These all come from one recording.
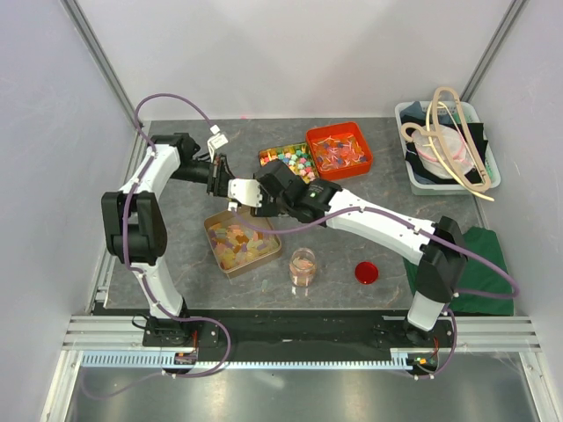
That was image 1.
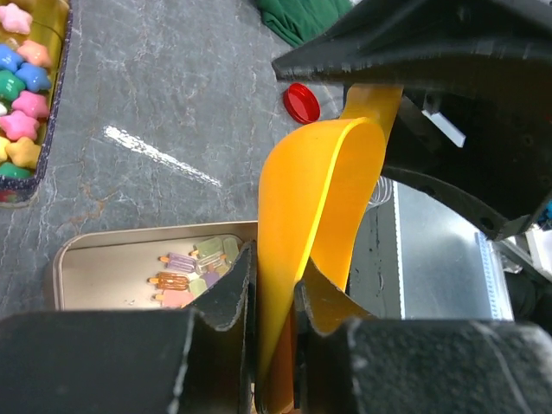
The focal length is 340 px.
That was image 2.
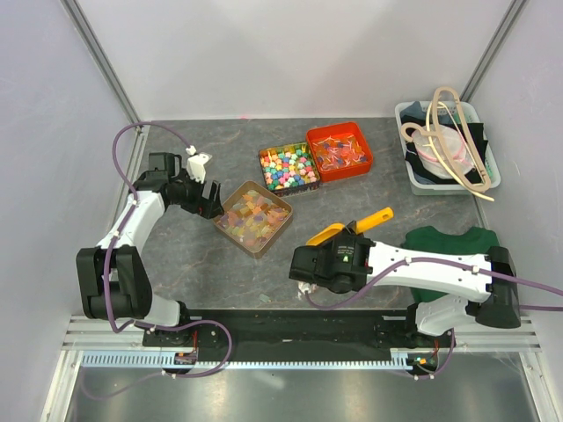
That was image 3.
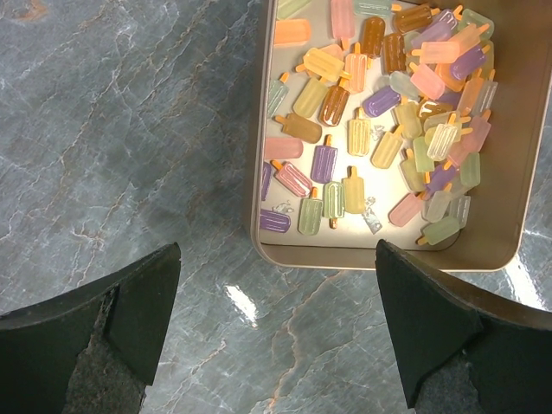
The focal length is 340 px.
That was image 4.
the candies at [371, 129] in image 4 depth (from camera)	251 mm
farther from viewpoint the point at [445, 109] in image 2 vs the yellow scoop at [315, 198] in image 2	The point at [445, 109] in image 2
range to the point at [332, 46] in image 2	148 mm
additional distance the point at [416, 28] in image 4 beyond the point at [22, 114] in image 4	33 mm
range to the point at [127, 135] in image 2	324 mm
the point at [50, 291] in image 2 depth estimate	243 mm
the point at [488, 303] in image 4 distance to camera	83 mm
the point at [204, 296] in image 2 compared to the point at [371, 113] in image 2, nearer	The point at [204, 296] in image 2
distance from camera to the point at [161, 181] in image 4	230 mm
